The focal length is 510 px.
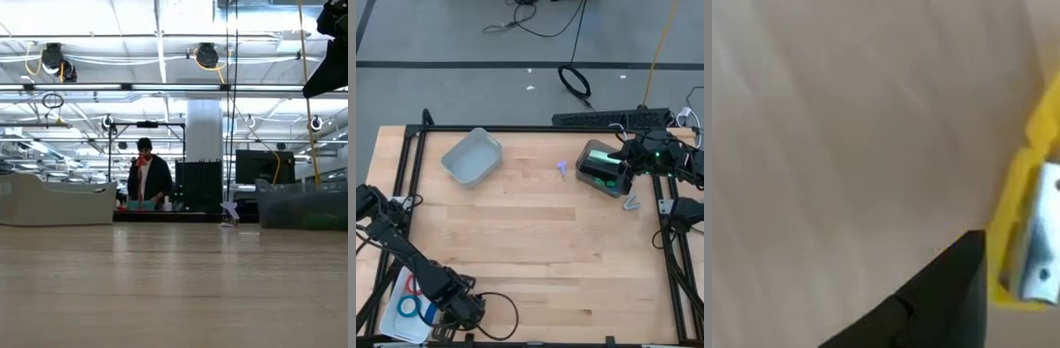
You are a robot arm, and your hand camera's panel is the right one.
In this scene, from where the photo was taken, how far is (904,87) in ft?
0.40

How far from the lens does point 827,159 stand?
0.12 m

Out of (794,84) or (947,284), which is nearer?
(947,284)

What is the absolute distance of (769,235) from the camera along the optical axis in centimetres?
12.8

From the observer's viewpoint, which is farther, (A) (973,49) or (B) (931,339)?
(A) (973,49)

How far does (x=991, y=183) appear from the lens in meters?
0.13

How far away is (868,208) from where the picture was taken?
129 mm

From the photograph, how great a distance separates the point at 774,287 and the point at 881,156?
0.04m

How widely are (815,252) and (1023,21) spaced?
76 mm

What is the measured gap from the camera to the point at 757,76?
0.12 metres

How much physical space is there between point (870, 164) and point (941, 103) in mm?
23

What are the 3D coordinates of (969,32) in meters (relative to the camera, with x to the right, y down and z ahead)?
(0.020, -0.034, 0.121)

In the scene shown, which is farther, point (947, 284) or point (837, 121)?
point (837, 121)

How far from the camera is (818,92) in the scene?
12.0 cm

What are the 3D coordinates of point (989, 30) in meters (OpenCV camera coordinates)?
(0.025, -0.035, 0.121)

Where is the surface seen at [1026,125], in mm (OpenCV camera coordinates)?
(36, -13, 128)

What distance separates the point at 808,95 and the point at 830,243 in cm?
3.6

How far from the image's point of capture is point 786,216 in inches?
4.99

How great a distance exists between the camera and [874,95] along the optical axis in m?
0.12
